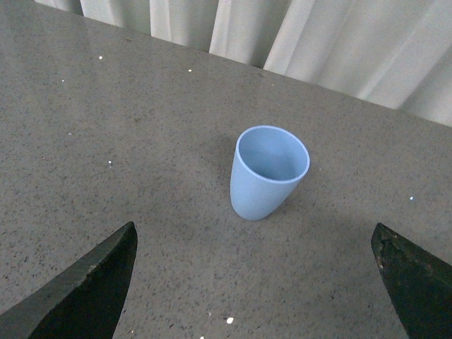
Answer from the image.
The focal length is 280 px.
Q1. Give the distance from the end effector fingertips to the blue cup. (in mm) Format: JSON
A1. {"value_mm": 255}

